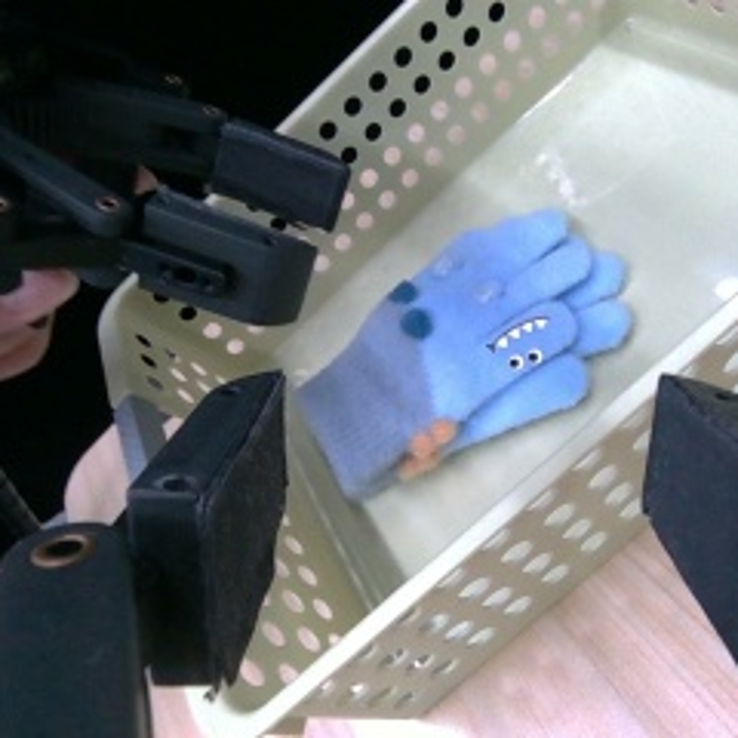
The blue knitted glove at <472, 321> — how long is it?
1) 13 centimetres
2) 19 centimetres
=> 1
